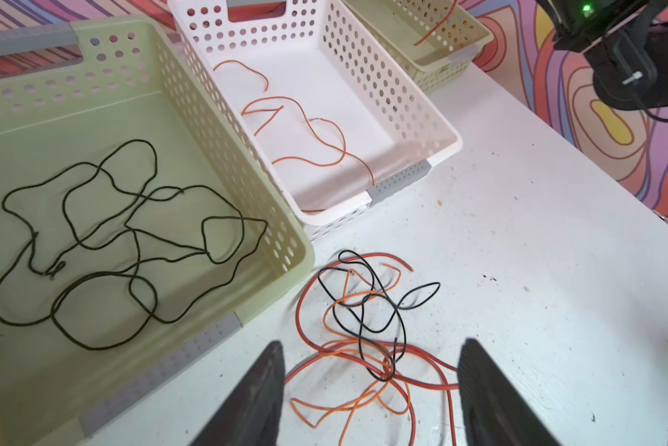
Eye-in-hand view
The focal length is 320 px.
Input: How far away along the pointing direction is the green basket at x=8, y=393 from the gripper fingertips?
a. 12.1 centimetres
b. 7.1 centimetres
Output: b
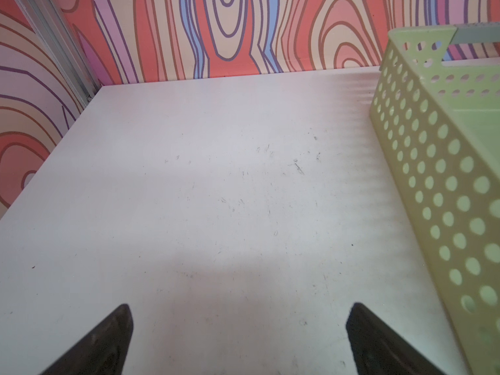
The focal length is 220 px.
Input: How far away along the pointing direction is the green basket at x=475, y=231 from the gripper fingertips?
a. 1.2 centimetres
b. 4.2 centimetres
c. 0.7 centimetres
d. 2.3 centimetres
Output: b
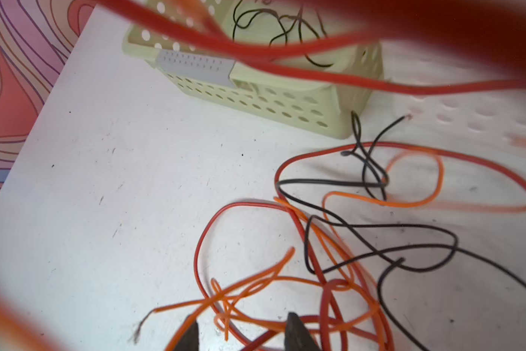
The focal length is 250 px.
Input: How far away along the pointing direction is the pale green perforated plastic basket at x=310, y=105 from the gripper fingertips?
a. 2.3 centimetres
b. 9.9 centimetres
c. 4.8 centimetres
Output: b
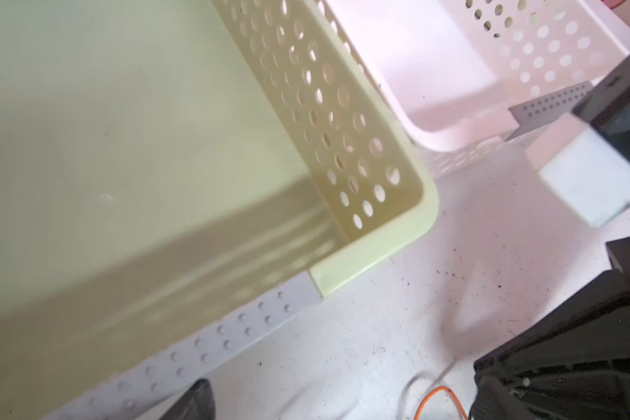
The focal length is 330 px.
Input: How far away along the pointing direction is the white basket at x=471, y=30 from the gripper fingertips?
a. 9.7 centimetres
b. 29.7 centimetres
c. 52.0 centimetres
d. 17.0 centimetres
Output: b
